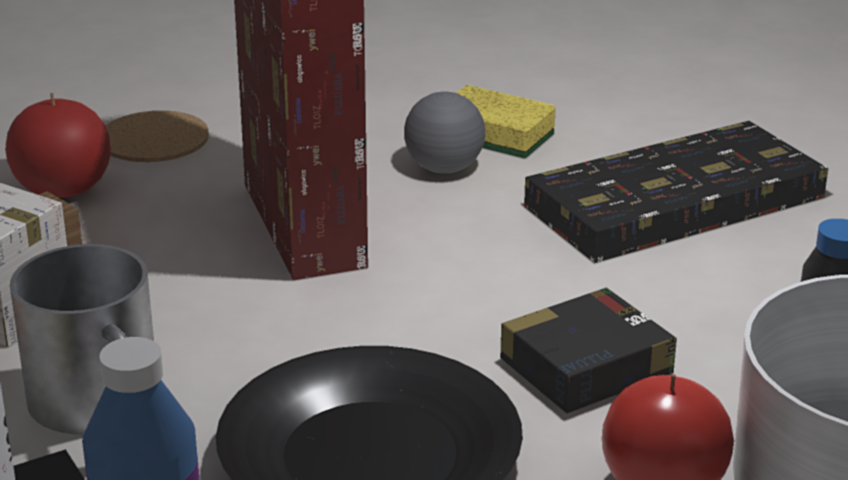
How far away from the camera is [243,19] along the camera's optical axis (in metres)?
1.196

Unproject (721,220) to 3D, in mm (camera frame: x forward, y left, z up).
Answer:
(1237, -229, 15)

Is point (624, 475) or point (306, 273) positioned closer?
point (624, 475)

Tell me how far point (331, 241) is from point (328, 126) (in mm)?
92

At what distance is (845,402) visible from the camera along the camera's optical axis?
1032 mm

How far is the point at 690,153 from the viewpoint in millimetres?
1290

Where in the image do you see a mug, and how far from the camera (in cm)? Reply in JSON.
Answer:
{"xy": [75, 335], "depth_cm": 97.0}

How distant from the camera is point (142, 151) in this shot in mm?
1344

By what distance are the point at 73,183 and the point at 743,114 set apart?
585mm

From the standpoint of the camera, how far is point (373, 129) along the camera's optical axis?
1.391 metres

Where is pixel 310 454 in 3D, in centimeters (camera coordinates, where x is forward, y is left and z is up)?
(98.3, 6.9, -13.1)

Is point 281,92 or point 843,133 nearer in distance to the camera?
point 281,92

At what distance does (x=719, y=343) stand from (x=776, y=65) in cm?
49.6

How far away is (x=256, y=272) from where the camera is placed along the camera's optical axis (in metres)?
1.180

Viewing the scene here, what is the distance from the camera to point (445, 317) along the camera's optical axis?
1127 millimetres

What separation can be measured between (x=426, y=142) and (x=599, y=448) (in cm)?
36.9

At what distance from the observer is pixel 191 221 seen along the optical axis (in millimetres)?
1247

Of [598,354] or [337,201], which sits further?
[337,201]

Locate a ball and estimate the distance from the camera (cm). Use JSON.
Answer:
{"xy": [444, 132], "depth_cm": 127.7}
